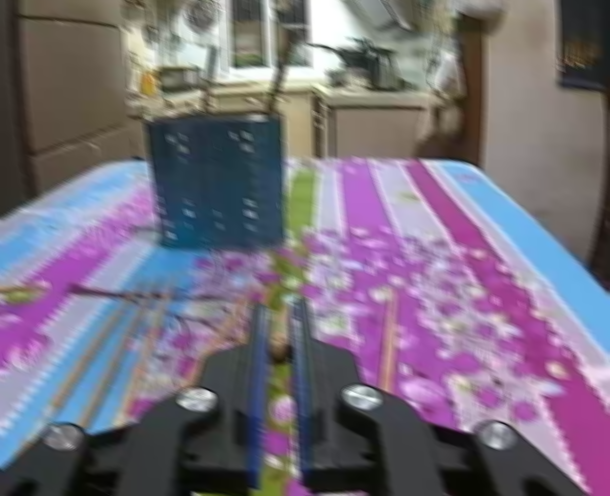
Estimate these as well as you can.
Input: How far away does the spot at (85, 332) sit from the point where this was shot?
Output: 0.316 m
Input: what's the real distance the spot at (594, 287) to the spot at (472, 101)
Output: 1.364 m
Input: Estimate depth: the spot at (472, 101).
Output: 1.526 m
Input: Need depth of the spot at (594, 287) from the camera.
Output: 0.359 m
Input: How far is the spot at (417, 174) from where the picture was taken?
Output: 0.749 m
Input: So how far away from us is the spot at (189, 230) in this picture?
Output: 0.460 m
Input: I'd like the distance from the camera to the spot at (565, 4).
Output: 1.376 m
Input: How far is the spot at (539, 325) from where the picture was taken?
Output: 0.314 m
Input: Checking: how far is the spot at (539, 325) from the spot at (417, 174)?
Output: 0.477 m
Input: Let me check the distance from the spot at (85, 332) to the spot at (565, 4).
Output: 2.000 m
